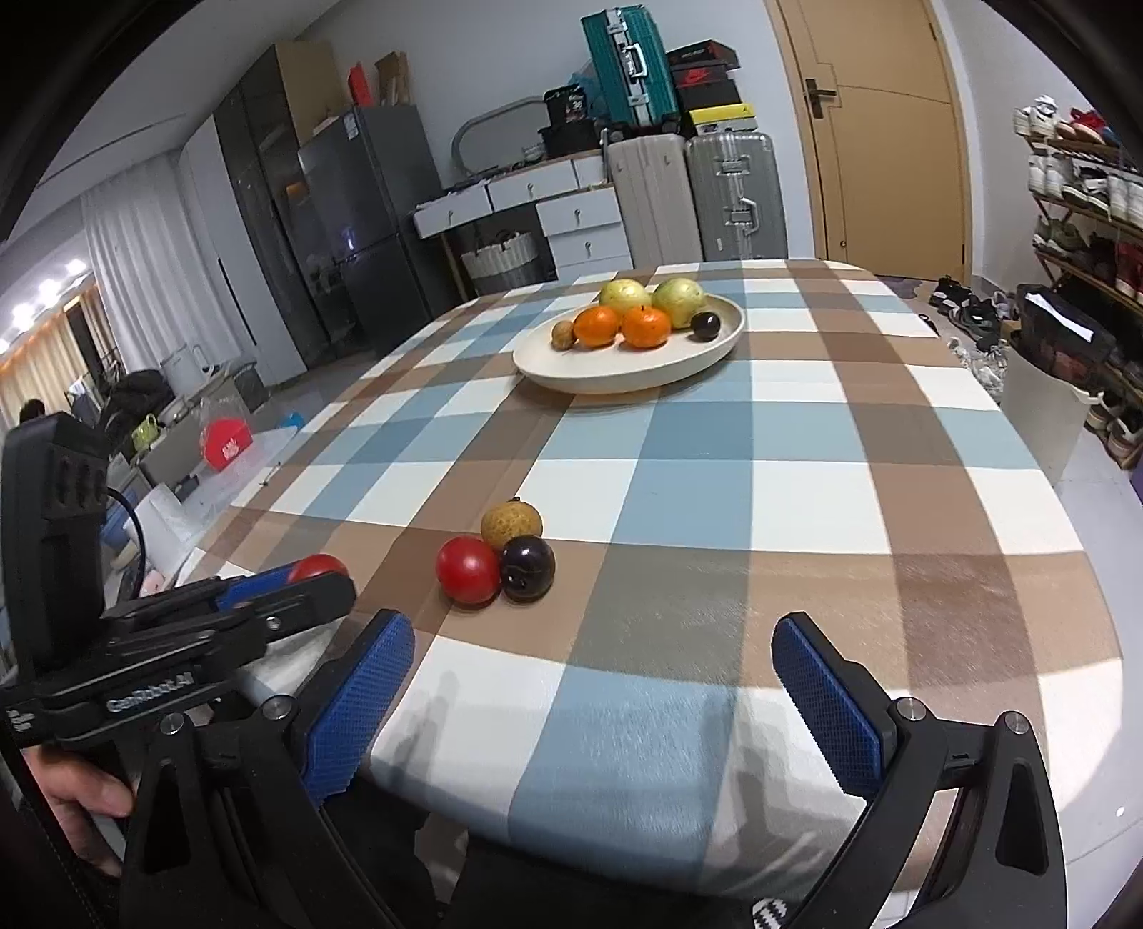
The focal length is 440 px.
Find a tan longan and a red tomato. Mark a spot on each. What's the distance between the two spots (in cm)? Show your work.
Tan longan: pixel (509, 524), depth ~ 19.7 cm
Red tomato: pixel (468, 572), depth ~ 18.1 cm
Offset across the image ~ 2.5 cm
Depth offset = 19.7 - 18.1 = 1.6 cm
Total distance = sqrt(offset across the image**2 + depth offset**2) = sqrt(2.5**2 + 1.6**2) = 3.0 cm
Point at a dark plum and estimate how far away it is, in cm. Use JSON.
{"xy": [527, 569], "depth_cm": 17.9}
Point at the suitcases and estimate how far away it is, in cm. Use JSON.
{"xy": [729, 197], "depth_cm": 136.3}
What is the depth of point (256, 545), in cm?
28.8
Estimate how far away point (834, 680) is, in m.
0.076
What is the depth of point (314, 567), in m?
0.157
